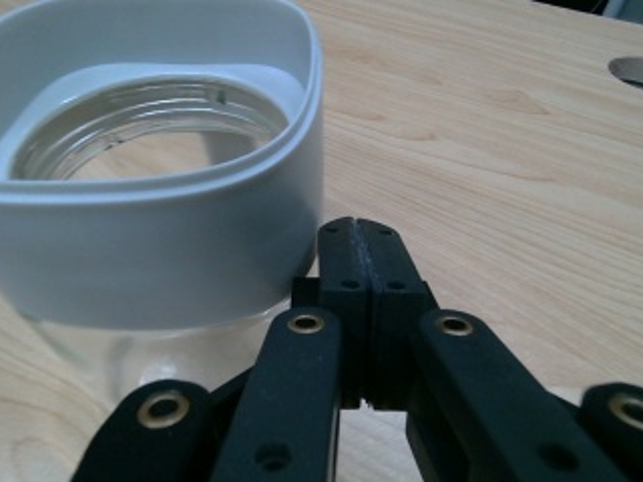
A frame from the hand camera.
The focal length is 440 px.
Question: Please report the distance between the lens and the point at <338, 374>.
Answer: 6.2 centimetres

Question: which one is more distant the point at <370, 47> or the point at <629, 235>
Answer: the point at <370, 47>

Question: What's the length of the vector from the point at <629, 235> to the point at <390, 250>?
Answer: 16.2 centimetres

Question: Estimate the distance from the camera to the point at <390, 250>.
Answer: 9.6 centimetres

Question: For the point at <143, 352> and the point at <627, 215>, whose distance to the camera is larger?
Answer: the point at <627, 215>

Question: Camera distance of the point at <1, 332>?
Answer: 16.4 centimetres

